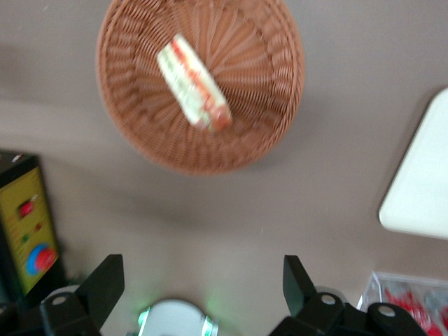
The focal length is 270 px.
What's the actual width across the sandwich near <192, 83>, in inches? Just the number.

2.1

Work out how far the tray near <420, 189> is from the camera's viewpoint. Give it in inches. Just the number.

19.2

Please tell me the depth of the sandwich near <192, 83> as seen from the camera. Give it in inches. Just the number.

13.5

